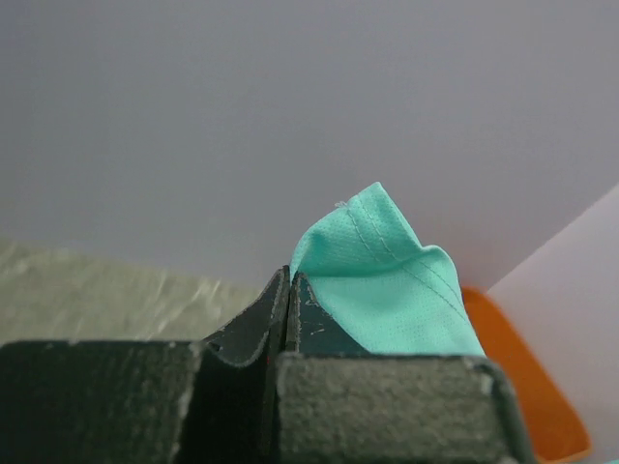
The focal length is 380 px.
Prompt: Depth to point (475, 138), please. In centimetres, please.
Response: 64.8cm.

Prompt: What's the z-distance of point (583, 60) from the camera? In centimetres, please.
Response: 58.4cm.

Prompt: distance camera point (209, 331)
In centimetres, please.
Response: 65.5cm.

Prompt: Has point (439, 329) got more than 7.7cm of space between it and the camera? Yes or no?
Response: Yes.

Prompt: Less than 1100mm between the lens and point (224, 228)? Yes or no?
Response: Yes.

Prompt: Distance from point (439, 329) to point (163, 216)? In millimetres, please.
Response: 560mm.

